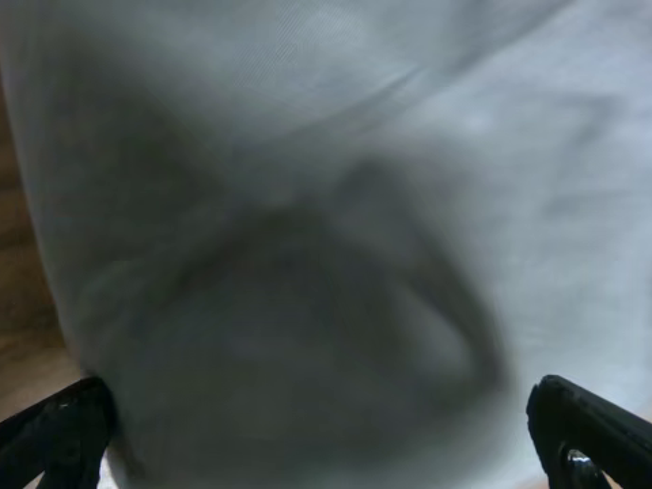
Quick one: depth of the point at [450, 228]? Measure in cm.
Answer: ~15.8 centimetres
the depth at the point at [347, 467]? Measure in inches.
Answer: ~5.5 inches
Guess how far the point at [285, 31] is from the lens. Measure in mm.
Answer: ~130 millimetres
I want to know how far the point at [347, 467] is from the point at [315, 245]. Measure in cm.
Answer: ~7.2 centimetres
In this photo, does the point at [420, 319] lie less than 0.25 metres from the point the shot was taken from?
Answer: Yes
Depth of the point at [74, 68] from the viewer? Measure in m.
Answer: ~0.111 metres
